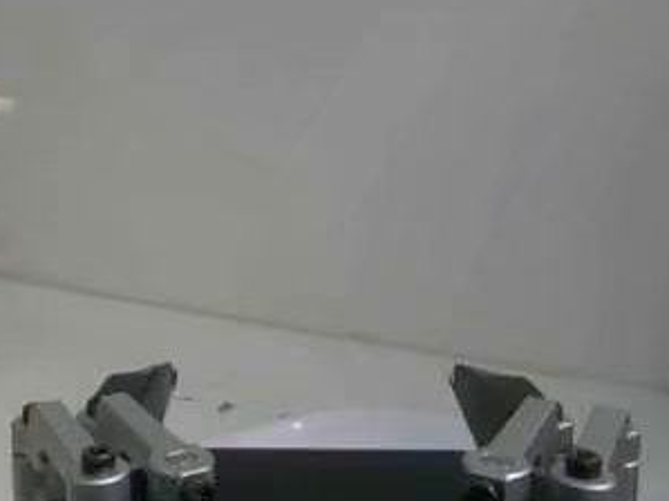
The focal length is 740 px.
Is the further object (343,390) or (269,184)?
(269,184)

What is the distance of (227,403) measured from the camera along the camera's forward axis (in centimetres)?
47.9

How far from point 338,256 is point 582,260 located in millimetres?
184

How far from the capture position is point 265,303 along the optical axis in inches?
24.18

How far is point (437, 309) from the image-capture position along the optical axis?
0.60 meters

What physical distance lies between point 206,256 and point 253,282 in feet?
0.15

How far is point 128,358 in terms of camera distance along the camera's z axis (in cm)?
51.9

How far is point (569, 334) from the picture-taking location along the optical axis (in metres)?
0.59

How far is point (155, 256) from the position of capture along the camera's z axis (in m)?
0.62

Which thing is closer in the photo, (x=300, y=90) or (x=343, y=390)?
(x=343, y=390)

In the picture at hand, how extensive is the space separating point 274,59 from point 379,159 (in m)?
0.11

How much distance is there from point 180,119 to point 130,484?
1.539 ft

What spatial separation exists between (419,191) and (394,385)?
0.484 ft

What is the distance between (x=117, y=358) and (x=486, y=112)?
0.32m

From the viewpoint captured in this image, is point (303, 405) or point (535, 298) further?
point (535, 298)

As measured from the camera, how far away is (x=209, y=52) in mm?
578

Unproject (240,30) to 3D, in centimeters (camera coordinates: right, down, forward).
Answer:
(-7.5, -17.3, 57.1)

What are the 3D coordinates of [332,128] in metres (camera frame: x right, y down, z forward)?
(-0.003, -0.094, 0.571)

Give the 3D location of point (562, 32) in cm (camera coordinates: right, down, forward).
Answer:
(16.1, -15.5, 53.0)

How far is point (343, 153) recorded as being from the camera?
1.885 ft

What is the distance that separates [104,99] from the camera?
592 millimetres
